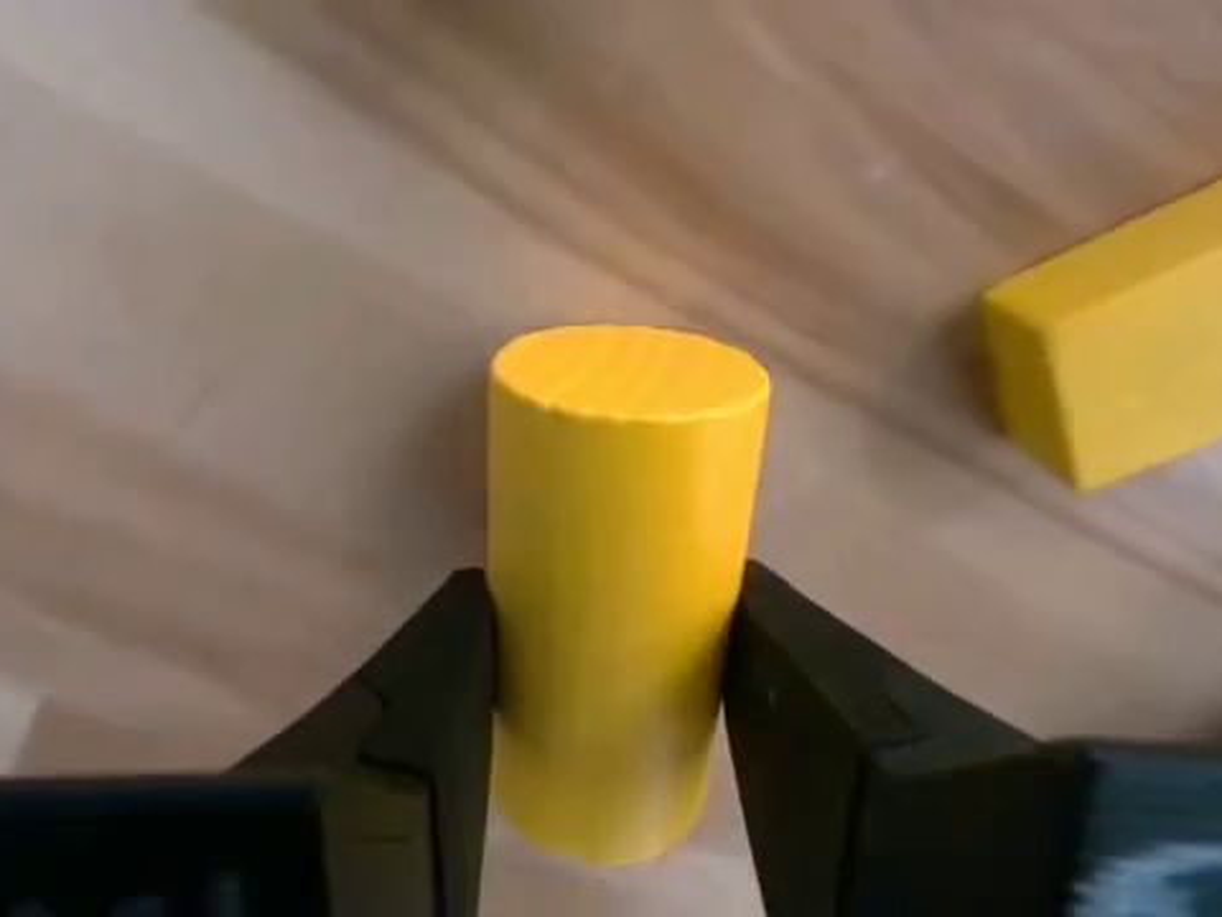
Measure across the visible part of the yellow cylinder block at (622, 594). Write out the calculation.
Actual size ≈ 2.7 cm
Opposite edges: (493, 592), (735, 597)
Apparent size = sqrt((735 - 493)^2 + (597 - 592)^2) = 242 px
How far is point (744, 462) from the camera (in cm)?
8.5
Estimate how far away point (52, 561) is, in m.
0.122
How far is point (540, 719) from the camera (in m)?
0.094
